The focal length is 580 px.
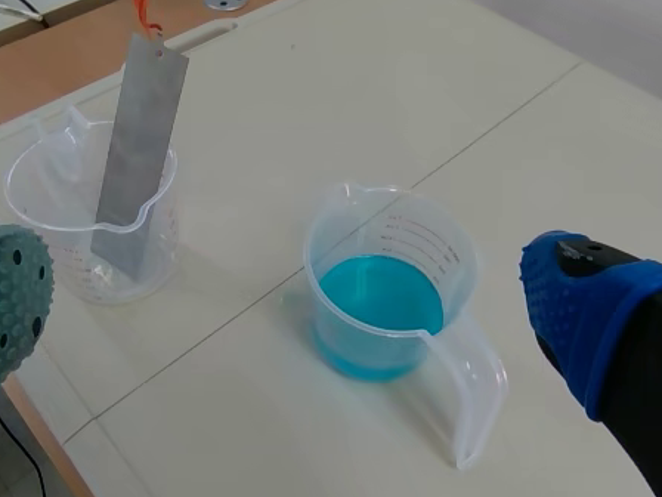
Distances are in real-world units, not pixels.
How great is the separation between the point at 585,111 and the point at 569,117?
0.061 feet

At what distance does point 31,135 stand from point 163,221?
7.53 inches

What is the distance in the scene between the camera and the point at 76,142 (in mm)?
358

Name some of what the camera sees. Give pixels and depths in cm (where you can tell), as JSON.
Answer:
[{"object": "blue beaker", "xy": [380, 284]}, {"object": "plate", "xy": [141, 142], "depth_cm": 34.7}]

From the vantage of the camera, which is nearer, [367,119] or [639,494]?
[639,494]

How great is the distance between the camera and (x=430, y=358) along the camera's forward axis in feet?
1.18

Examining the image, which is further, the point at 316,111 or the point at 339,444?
the point at 316,111

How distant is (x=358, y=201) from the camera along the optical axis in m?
0.32

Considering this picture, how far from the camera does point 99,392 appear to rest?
34.4cm

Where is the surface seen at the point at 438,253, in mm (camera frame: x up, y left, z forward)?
(-3, -62, 335)

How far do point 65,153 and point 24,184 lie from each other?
0.03 m

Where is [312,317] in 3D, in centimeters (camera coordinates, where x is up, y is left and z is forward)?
(-4.4, 1.2, 37.7)

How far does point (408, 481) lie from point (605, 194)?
275mm

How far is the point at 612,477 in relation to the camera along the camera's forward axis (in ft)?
1.06

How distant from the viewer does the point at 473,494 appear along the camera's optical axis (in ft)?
1.04

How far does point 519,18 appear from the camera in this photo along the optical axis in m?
0.73

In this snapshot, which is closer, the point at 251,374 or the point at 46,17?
the point at 251,374

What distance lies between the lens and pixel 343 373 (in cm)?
35.5
